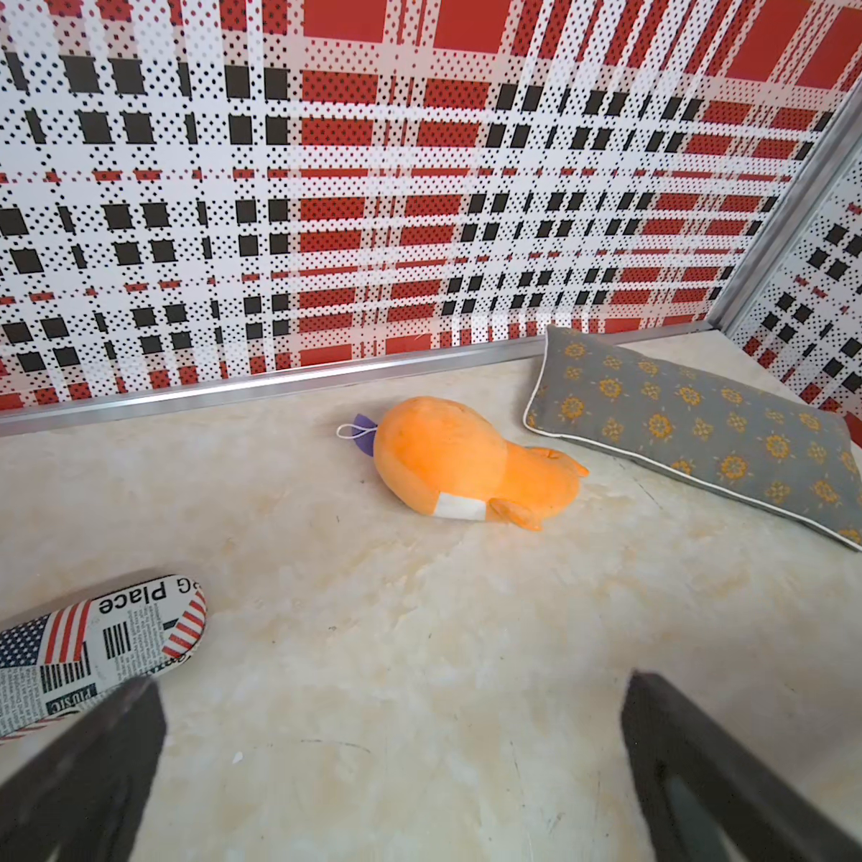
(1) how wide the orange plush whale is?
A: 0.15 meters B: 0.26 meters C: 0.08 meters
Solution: C: 0.08 meters
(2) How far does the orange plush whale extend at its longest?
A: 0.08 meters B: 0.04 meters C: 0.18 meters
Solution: C: 0.18 meters
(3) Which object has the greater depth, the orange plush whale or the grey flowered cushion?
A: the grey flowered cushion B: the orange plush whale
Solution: A: the grey flowered cushion
